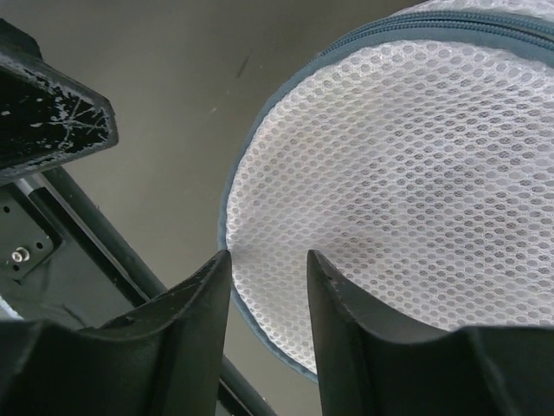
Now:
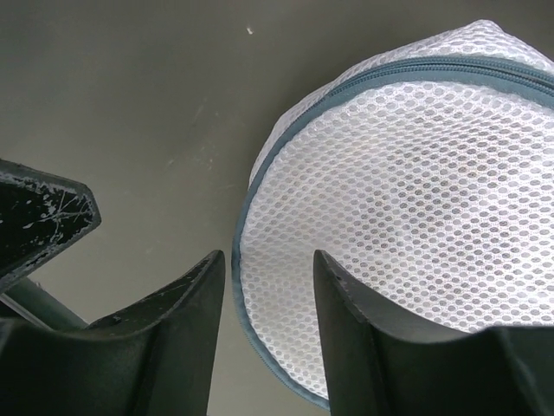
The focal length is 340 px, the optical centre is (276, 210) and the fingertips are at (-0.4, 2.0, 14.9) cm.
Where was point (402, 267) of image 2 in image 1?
[394, 247]
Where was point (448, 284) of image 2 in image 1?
[442, 272]
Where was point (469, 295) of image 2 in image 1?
[463, 286]
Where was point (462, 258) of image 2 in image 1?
[460, 246]
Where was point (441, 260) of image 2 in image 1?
[437, 245]
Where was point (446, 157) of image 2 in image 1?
[452, 132]
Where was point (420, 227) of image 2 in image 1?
[417, 207]
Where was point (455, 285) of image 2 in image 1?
[449, 274]
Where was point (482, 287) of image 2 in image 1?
[478, 279]
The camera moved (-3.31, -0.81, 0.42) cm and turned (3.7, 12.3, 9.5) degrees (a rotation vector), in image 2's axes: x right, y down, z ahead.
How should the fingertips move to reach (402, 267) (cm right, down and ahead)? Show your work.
Match in image 1: (394, 247)
Lens distortion: small
Corrected for the turn = (394, 247) rotated by (-3.7, -12.3, -9.5) degrees = (324, 254)
Shift in x = 324 - 402 = -78 px
Pixels from centre = 324 - 276 = 48 px
Depth = (focal length * move right - pixels from centre * move ahead) / shift = (340 * (-3.31) - 48 * 0.42) / (-78) = (-1125.4 - 20.16) / (-78) = -1145.56 / (-78) = 14.7 cm
Right of the camera = (x - centre x) * depth / focal length = (402 - 276) * 14.7 / 340 = 5.4 cm
Down from the camera = (y - centre y) * depth / focal length = (267 - 210) * 14.7 / 340 = 2.5 cm
From the fingertips = (right, down, depth) - fingertips = (5.4, 2.5, 14.7) - (-0.4, 2.0, 14.9) = (5.8, 0.5, -0.2) cm
If I closed now, would that point be between the fingertips? no
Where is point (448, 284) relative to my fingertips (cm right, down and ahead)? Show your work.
Match in image 1: (442, 272)
Lens distortion: small
Corrected for the turn = (442, 272) rotated by (-3.7, -12.3, -9.5) degrees = (369, 268)
Shift in x = 369 - 448 = -79 px
Pixels from centre = 369 - 276 = 93 px
Depth = (focal length * move right - pixels from centre * move ahead) / shift = (340 * (-3.31) - 93 * 0.42) / (-79) = (-1125.4 - 39.06) / (-79) = -1164.46 / (-79) = 14.7 cm
Right of the camera = (x - centre x) * depth / focal length = (448 - 276) * 14.7 / 340 = 7.4 cm
Down from the camera = (y - centre y) * depth / focal length = (284 - 210) * 14.7 / 340 = 3.2 cm
From the fingertips = (right, down, depth) - fingertips = (7.4, 3.2, 14.7) - (-0.4, 2.0, 14.9) = (7.8, 1.2, -0.2) cm
If I closed now, would that point be between the fingertips? no
